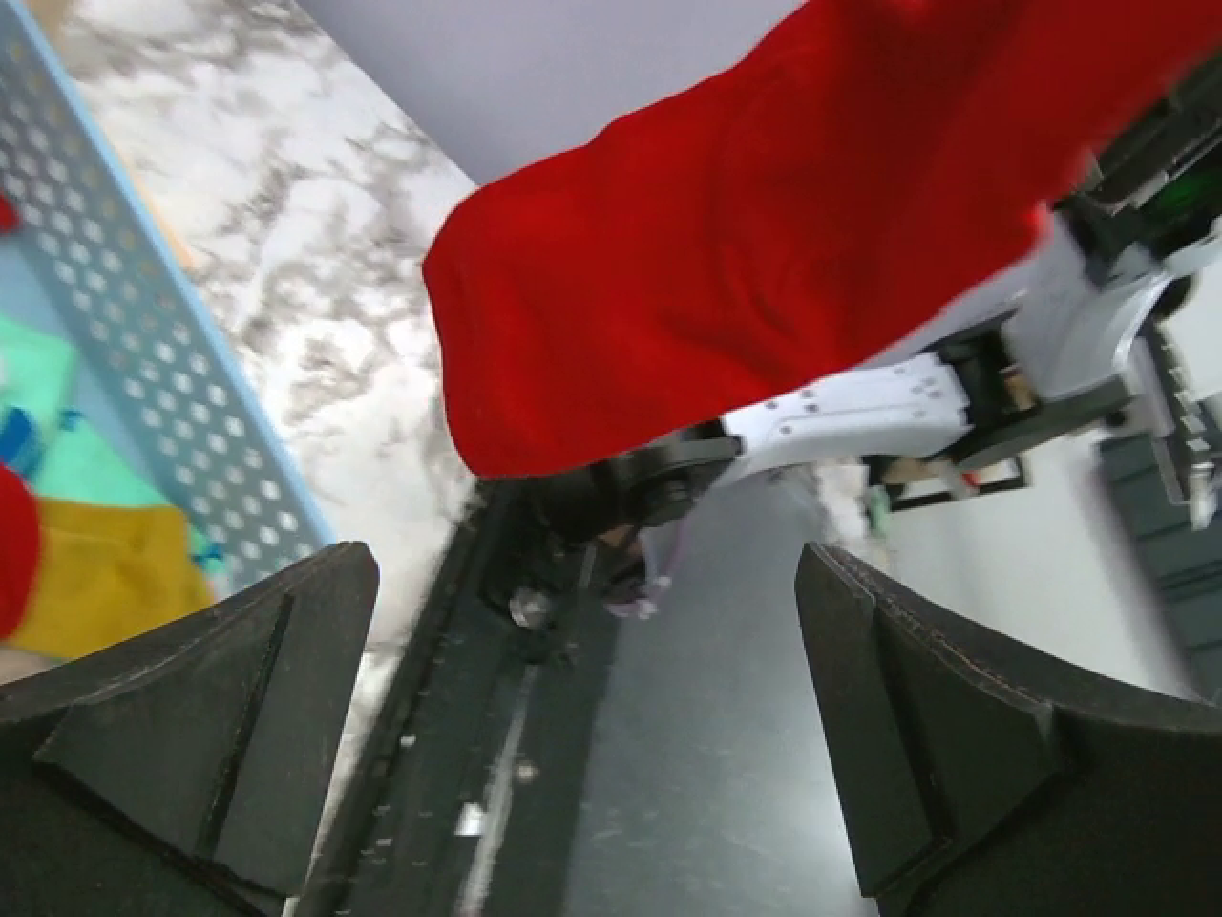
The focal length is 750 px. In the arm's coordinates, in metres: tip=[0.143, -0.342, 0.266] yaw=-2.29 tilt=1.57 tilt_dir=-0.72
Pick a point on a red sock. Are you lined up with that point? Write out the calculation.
Red sock: at (760, 228)
Going straight down, the gripper lands at: (140, 814)
Offset right in the picture ≈ -0.003 m
Offset up in the picture ≈ 0.055 m
Picture right, in the arm's axes = (cos(yaw), sin(yaw)) = (cos(-2.29), sin(-2.29)) = (-0.659, -0.752)
Picture up, in the arm's axes = (-sin(yaw), cos(yaw)) = (0.752, -0.659)
Move = offset right · picture right + offset up · picture up = -0.003 · (-0.659, -0.752) + 0.055 · (0.752, -0.659) = (0.043, -0.034) m
Target = tip + move = (0.143, -0.342) + (0.043, -0.034) = (0.186, -0.376) m
Distance to move = √(0.043² + (-0.034)²) = 0.055 m
Lined up (within 0.02 m)? 0.055 ≥ 0.02, so no
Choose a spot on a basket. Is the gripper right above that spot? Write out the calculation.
Basket: at (90, 276)
Going straight down, the gripper lands at: (140, 814)
Offset right in the picture ≈ -0.110 m
Offset up in the picture ≈ 0.191 m
Picture right, in the arm's axes = (cos(yaw), sin(yaw)) = (cos(-2.29), sin(-2.29)) = (-0.659, -0.752)
Picture up, in the arm's axes = (-sin(yaw), cos(yaw)) = (0.752, -0.659)
Move = offset right · picture right + offset up · picture up = -0.110 · (-0.659, -0.752) + 0.191 · (0.752, -0.659) = (0.216, -0.043) m
Target = tip + move = (0.143, -0.342) + (0.216, -0.043) = (0.359, -0.385) m
Distance to move = √(0.216² + (-0.043)²) = 0.220 m
Lined up (within 0.02 m)? 0.220 ≥ 0.02, so no
